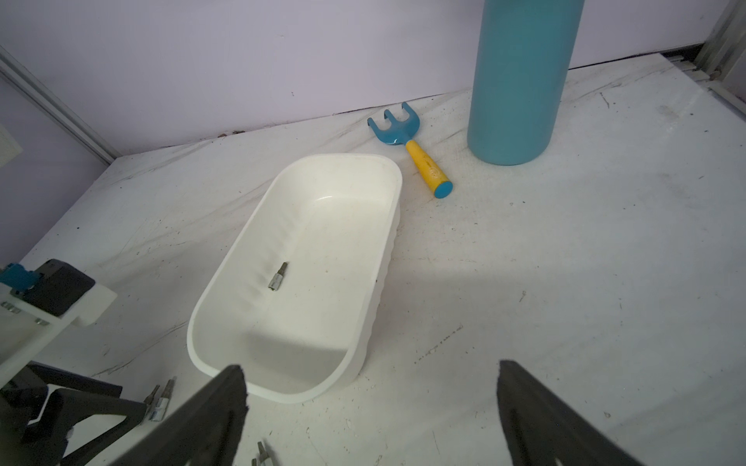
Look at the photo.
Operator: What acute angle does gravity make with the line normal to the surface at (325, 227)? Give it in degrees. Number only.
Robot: 0
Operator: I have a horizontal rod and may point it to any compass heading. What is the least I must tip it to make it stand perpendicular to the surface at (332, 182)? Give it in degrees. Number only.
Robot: 11
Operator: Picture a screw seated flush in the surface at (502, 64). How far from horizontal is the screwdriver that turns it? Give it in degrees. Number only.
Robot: 2
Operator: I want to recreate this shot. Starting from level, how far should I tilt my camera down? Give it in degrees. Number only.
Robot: 51
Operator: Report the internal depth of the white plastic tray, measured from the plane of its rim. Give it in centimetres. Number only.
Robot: 6.3
